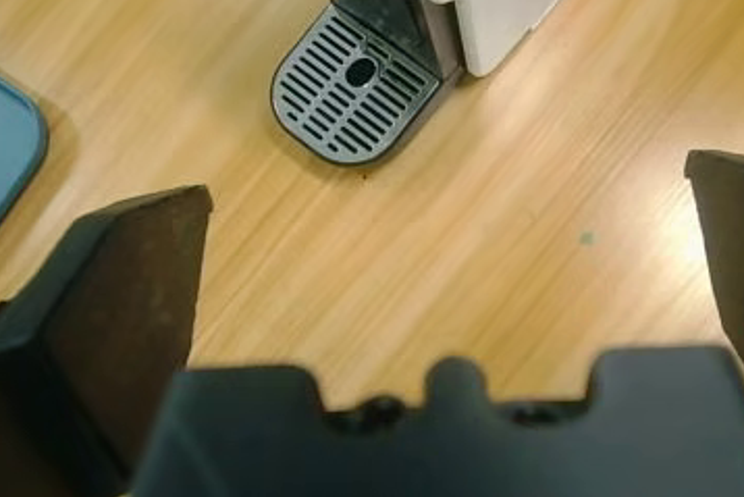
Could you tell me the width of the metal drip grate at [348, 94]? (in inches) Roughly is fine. 3 in.
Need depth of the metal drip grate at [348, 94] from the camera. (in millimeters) 350 mm.
